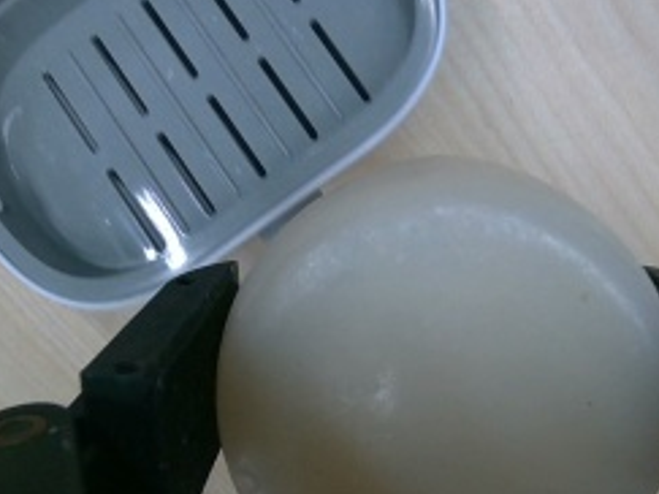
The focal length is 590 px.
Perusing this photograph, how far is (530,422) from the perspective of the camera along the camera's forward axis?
0.240ft

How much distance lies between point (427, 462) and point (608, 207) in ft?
0.526

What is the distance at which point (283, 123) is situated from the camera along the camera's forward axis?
0.538 ft

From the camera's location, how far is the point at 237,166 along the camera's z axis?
0.542 ft

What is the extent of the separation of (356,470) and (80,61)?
138 mm

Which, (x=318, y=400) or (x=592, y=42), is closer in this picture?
(x=318, y=400)

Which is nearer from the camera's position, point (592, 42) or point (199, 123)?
point (199, 123)

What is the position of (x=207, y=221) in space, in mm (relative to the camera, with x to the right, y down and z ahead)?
(-33, -7, 165)

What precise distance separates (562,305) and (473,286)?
0.038 ft

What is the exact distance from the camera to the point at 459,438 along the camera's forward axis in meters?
0.074

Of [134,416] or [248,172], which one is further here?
[248,172]

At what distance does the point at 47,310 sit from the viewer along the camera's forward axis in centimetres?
20.9

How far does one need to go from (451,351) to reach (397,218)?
0.059ft

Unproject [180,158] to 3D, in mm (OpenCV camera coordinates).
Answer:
(-40, -24, 167)

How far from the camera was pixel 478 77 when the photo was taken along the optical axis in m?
0.192

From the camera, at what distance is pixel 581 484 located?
0.074 m

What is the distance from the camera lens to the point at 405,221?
0.239ft

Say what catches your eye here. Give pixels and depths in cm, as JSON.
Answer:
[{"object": "grey soap dish", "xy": [25, 253], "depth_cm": 15.5}]
